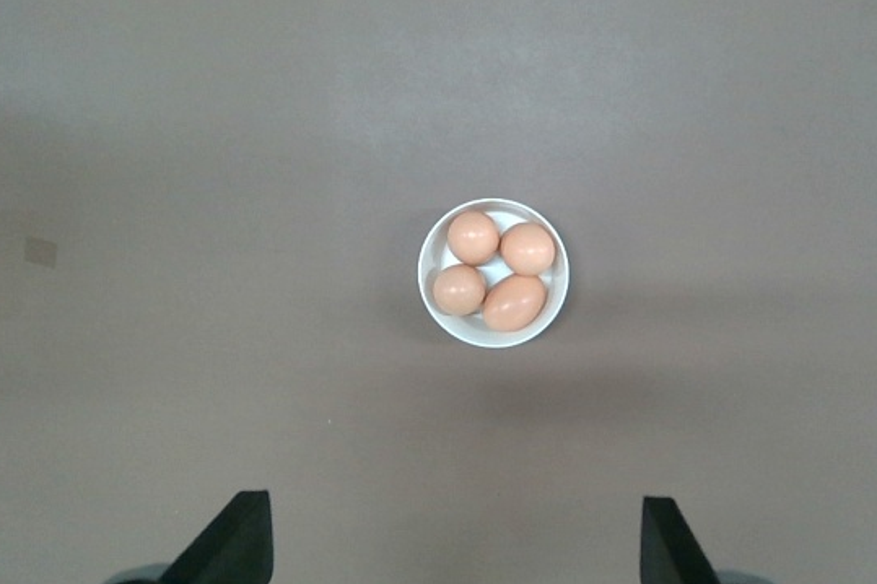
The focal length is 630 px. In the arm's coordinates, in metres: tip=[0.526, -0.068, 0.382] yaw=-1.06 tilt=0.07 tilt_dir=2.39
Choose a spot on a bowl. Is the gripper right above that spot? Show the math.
Bowl: at (493, 274)
Going straight down, the gripper lands at: (514, 296)
Offset right in the image ≈ -0.017 m
Offset up in the image ≈ 0.014 m
Image right, in the arm's axes = (cos(yaw), sin(yaw)) = (cos(-1.06), sin(-1.06)) = (0.489, -0.872)
Image up, in the arm's axes = (-sin(yaw), cos(yaw)) = (0.872, 0.489)
Move = offset right · image right + offset up · image up = -0.017 · (0.489, -0.872) + 0.014 · (0.872, 0.489) = (0.004, 0.022) m
Goal = tip + move = (0.526, -0.068) + (0.004, 0.022) = (0.530, -0.046) m
Distance to move = √(0.004² + 0.022²) = 0.022 m
Lined up (within 0.02 m)? 0.022 ≥ 0.02, so no
